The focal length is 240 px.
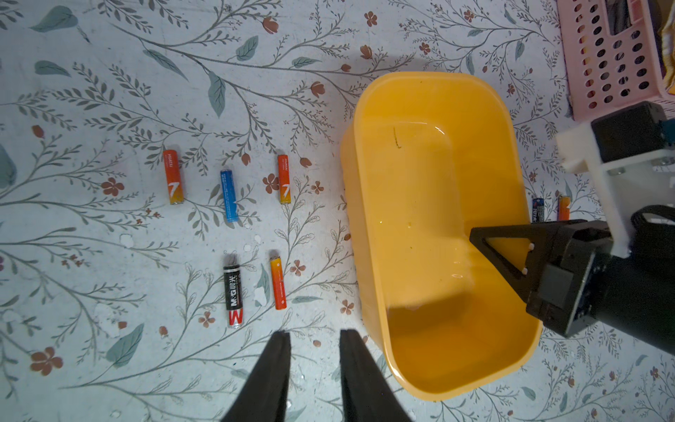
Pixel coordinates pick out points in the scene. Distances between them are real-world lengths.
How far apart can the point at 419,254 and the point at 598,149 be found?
0.493ft

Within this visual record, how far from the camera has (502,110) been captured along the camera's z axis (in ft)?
0.729

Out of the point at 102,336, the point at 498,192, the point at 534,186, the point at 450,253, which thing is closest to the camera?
the point at 102,336

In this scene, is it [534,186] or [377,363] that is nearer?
[377,363]

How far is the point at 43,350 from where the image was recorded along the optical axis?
0.574 ft

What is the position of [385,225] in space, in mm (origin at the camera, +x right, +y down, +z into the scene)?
(67, 16, 248)

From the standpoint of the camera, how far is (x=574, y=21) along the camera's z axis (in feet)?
1.114

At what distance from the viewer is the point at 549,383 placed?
294 millimetres

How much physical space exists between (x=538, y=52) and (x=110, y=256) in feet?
1.786

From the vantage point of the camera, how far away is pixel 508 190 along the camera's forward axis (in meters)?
0.224

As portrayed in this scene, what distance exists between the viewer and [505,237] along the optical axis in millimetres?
210

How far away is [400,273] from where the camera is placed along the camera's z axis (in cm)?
24.8

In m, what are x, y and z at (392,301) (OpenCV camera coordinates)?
(0.072, 0.090, 0.243)

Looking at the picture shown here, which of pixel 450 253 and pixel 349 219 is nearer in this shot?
pixel 349 219

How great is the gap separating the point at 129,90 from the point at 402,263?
294 millimetres

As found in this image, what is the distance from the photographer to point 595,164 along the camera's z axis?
16.1cm

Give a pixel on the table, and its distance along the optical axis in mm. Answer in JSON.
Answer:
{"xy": [109, 90], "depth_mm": 199}

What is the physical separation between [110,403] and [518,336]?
0.345 meters
